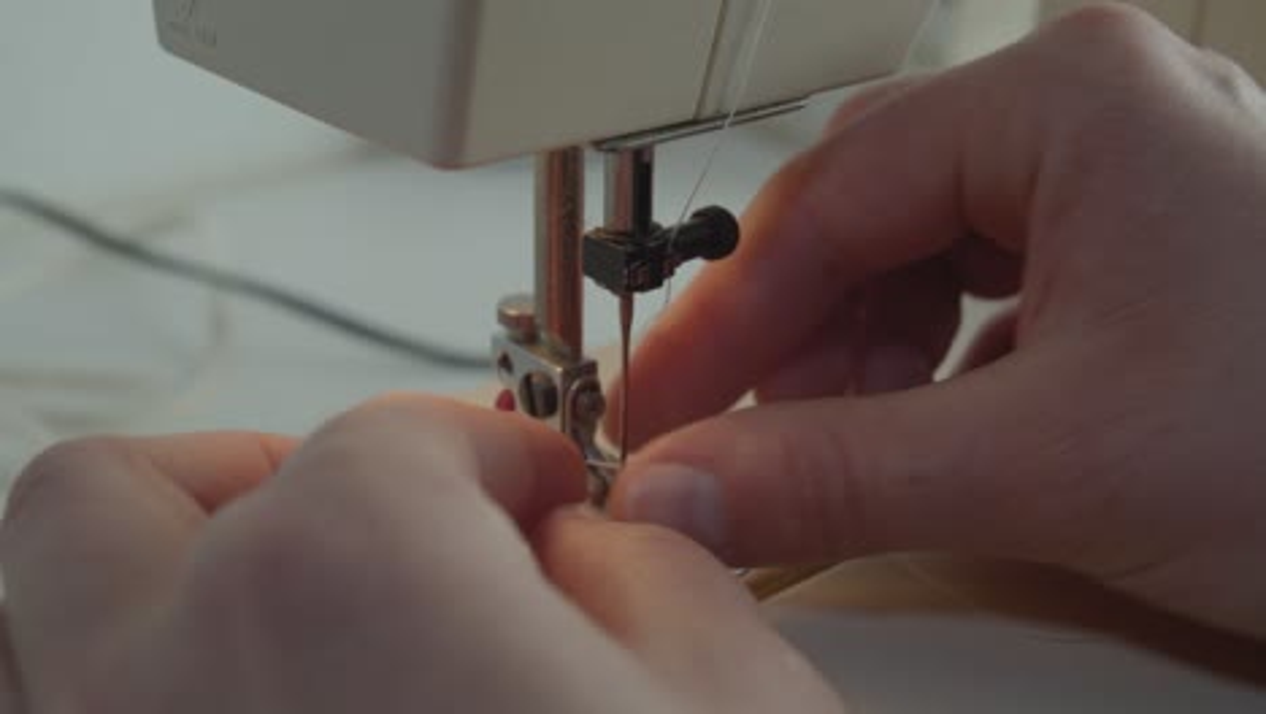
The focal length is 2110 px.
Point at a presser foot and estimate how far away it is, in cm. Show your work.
Pixel: (553, 388)
Edges: (499, 306), (612, 482)
Apparent span = sqrt((612 - 499)**2 + (482 - 306)**2) = 209 px
Physical span ~ 3.0 cm
Distance = focal length * physical span / apparent span = 2110 * 3.0 / 209 = 30.3 cm
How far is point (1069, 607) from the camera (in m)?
0.31
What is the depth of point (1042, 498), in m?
0.29
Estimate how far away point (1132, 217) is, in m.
0.29
